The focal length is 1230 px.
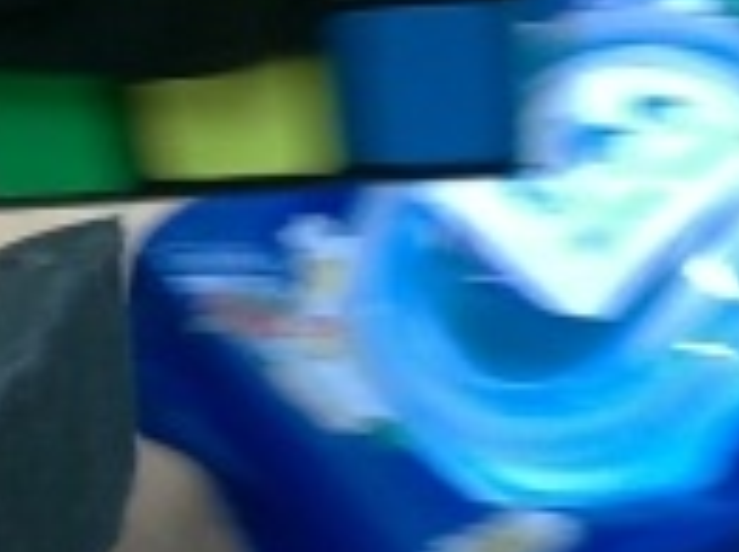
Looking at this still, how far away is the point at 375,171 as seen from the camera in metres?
0.091

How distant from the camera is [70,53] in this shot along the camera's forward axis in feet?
0.261

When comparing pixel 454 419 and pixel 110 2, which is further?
pixel 454 419

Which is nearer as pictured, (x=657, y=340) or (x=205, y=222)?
(x=657, y=340)

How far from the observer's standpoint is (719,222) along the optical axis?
0.211 meters

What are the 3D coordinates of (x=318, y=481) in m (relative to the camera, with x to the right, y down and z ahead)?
(-0.007, 0.030, 0.179)

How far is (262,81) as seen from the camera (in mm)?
86

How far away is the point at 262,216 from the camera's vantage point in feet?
0.797

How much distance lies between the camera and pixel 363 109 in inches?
3.45

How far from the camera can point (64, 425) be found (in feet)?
0.318

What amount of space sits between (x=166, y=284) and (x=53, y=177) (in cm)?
11.4

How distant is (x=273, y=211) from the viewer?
245 millimetres

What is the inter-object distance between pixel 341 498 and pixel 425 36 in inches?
4.12

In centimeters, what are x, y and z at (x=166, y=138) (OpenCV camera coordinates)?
(-1.4, -1.0, 8.8)

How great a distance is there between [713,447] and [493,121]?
12.1 centimetres

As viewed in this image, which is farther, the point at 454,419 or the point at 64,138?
the point at 454,419

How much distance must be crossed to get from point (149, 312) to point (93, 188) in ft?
0.389

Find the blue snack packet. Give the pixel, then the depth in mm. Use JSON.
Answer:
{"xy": [651, 368], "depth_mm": 204}
